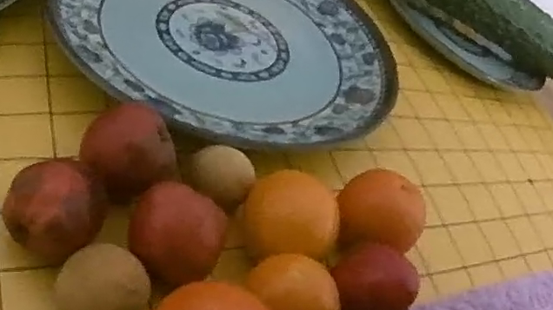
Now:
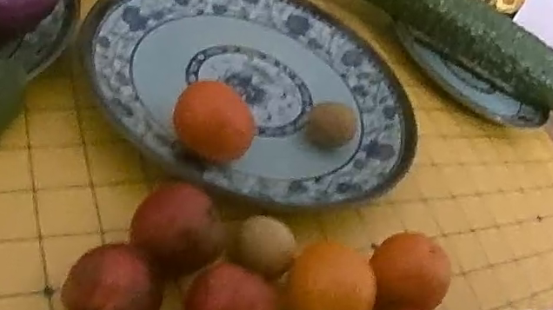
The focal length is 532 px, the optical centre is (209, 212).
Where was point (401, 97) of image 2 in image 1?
[381, 46]
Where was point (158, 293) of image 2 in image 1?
[101, 211]
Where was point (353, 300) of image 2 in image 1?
[311, 227]
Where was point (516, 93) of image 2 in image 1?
[510, 58]
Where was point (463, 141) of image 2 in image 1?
[451, 99]
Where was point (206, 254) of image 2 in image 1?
[154, 172]
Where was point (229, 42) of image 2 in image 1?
out of view
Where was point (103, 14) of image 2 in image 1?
out of view
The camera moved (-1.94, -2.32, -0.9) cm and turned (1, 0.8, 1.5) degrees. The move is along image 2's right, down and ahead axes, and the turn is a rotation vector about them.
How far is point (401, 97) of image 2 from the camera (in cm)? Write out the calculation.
Same point in image 1: (381, 46)
Lens distortion: too large to triangulate
Depth ≈ 27.9 cm
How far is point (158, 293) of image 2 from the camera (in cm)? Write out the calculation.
Same point in image 1: (101, 211)
Lens distortion: small
Corrected for the turn = (101, 211) rotated by (-1, -0.8, -1.5) degrees = (93, 223)
Shift in y = 223 - 293 = -70 px
Pixels from centre = 223 - 212 = 11 px
Depth = (focal length × move down - pixels from centre × move ahead) / shift = (532 × (-2.32) - 11 × (-0.9)) / (-70) = (-1234.24 - (-9.9)) / (-70) = -1224.34 / (-70) = 17.5 cm
